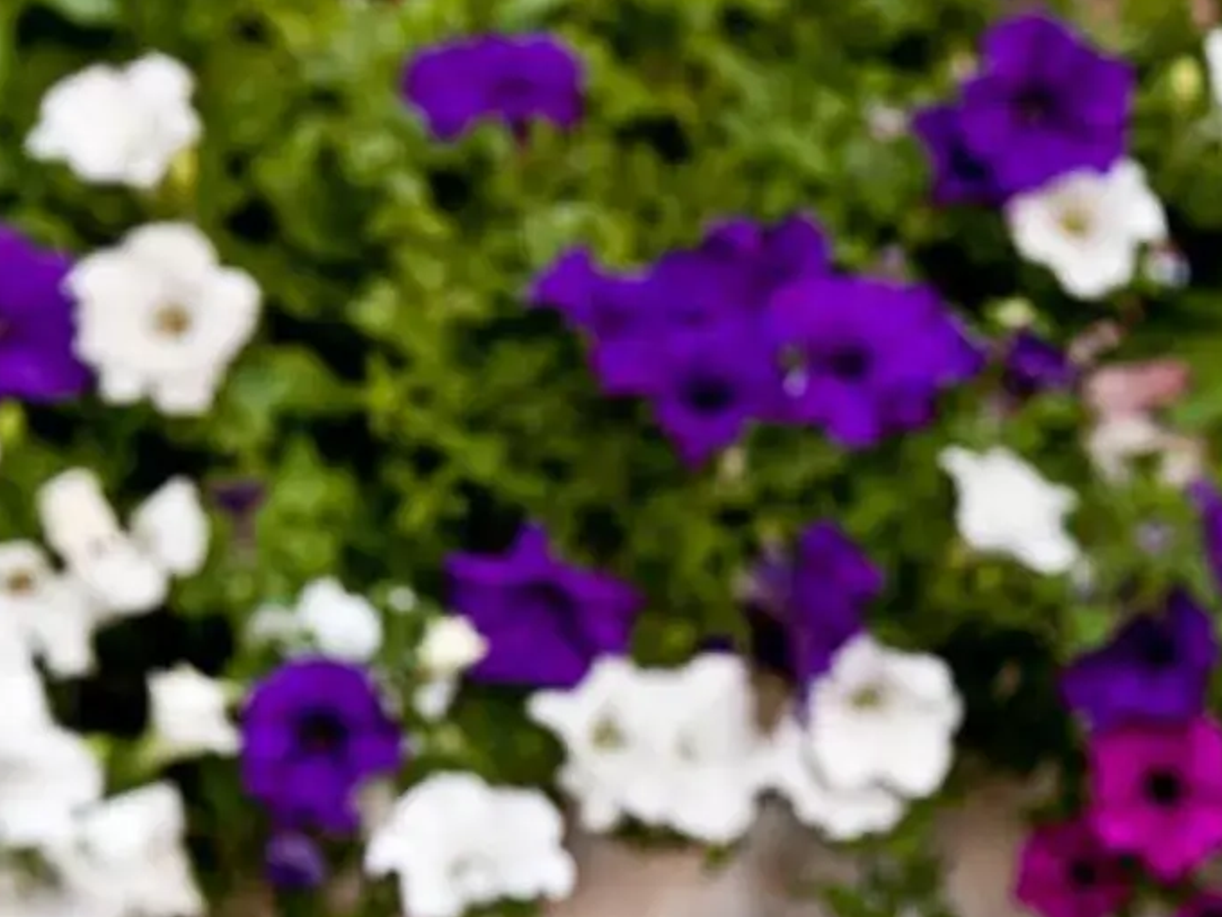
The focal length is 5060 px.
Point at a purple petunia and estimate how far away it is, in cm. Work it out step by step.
Location: (1030, 114)
Edges: (935, 166), (1124, 62)
Apparent size = √((1124 − 935)² + (166 − 62)²) = 216 px
Actual size ≈ 6.7 cm
Depth = focal length × actual size ÷ apparent size = 5060 × 6.7 ÷ 216 = 157.0 cm
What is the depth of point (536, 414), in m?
1.565
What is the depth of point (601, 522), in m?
1.597
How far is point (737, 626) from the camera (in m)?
1.592
